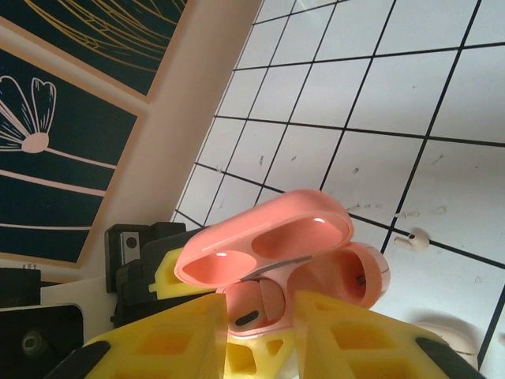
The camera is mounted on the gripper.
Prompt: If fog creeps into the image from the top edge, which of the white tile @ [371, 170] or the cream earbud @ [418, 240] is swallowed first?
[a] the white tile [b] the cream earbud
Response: [a] the white tile

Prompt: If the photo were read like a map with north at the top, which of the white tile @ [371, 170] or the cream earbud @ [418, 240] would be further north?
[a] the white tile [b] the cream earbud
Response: [a] the white tile

